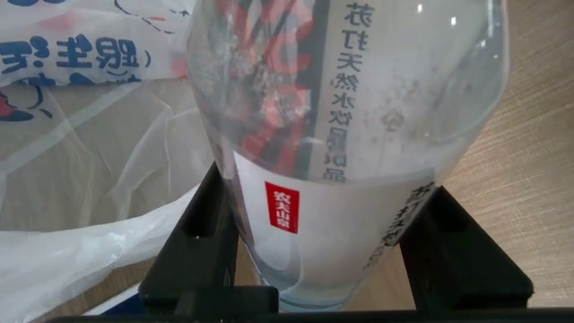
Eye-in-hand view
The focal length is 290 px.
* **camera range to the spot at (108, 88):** 23.4 cm
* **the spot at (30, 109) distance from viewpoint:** 20.1 cm
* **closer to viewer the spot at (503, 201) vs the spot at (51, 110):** The spot at (51, 110)
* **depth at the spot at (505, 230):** 25.0 cm
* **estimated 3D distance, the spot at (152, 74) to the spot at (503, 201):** 32.2 cm
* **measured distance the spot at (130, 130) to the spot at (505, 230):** 32.4 cm
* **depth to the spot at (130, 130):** 23.2 cm
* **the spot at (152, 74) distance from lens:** 25.8 cm
